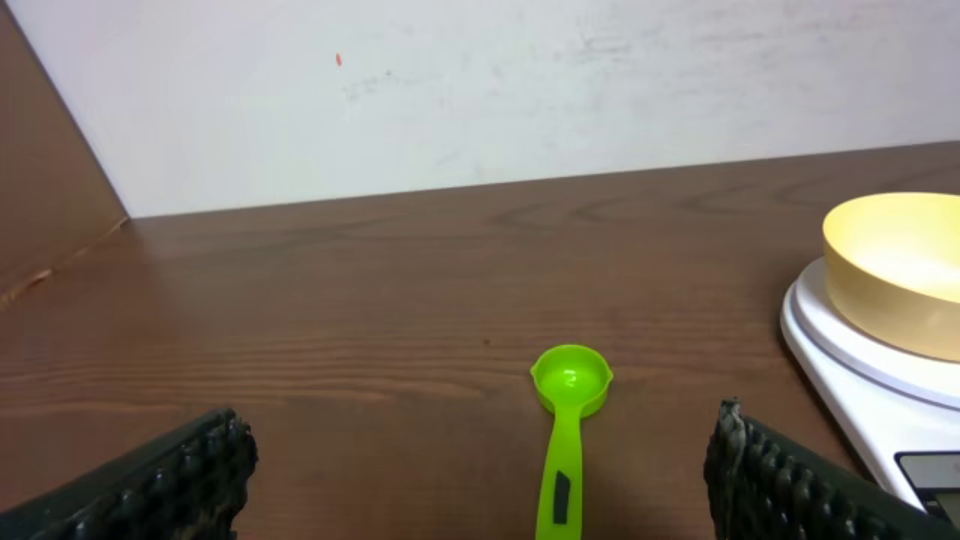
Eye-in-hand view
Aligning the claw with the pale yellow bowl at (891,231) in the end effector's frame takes 257 mm right and 40 mm down.
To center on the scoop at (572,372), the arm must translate right.
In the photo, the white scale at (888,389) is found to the right of the gripper.
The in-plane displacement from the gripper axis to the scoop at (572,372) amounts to 55 mm right and 119 mm down.
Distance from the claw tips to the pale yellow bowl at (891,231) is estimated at 337 mm.
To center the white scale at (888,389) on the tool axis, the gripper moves 212 mm right and 94 mm down.
